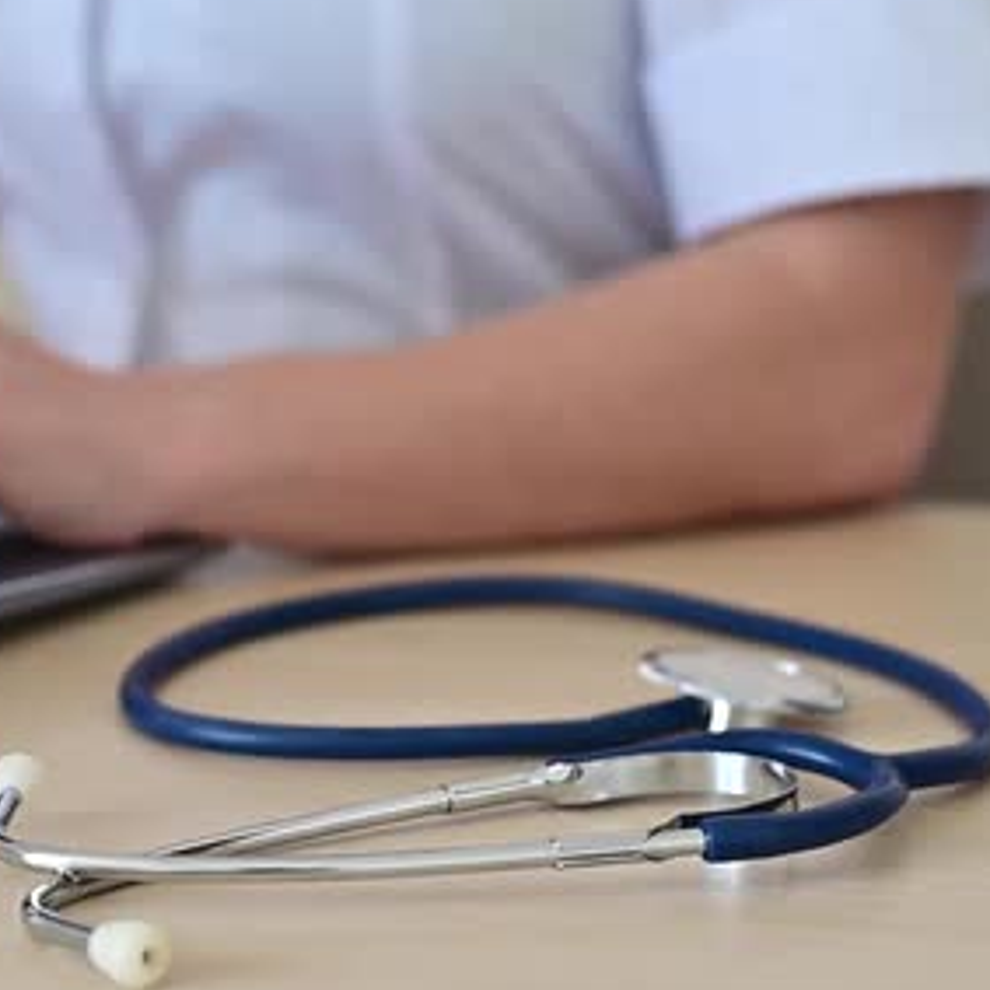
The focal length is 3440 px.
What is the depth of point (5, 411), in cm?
103.2
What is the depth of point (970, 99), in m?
1.082
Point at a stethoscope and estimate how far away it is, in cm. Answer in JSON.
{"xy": [571, 774], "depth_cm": 80.0}
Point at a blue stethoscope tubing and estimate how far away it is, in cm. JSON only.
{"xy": [617, 725], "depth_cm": 85.2}
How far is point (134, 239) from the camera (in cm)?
133.5
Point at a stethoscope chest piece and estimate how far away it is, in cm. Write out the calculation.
Position in the image: (743, 687)
Edges: (641, 666), (844, 704)
Size in the image = sqrt((844 - 641)**2 + (704 - 666)**2) = 207 px
True size ~ 5.2 cm
Depth = focal length * true size / size in the image = 3440 * 5.2 / 207 = 86.4 cm
